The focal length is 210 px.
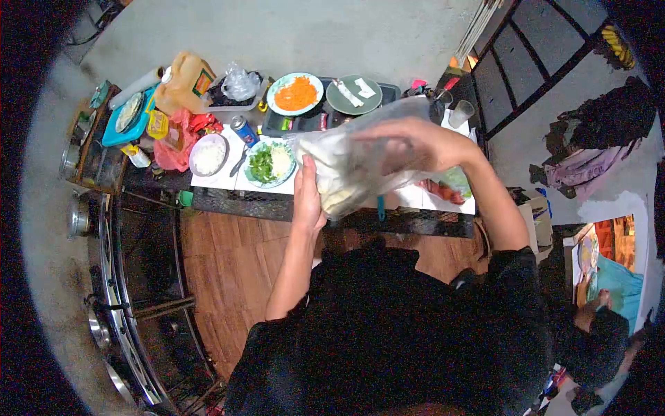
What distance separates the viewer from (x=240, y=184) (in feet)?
2.53

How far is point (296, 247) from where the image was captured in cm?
36.1

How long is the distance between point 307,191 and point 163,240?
5.660ft

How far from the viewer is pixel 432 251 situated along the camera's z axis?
4.945 feet

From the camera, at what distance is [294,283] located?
376mm

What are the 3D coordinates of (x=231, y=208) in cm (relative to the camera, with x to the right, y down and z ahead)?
(-46.8, -0.2, 77.6)

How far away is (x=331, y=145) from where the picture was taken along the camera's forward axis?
1.039ft

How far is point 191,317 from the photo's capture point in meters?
1.24

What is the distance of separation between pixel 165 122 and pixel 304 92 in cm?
64.9

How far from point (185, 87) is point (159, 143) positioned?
277mm

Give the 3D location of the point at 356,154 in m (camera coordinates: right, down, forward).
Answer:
(0.016, -0.090, 0.337)

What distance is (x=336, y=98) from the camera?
0.72 m

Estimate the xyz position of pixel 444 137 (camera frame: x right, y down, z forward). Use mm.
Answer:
(126, -93, 243)

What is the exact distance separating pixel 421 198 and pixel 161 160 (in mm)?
1150

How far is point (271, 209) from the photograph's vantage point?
790mm

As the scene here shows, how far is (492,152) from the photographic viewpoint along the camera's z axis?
5.215 feet
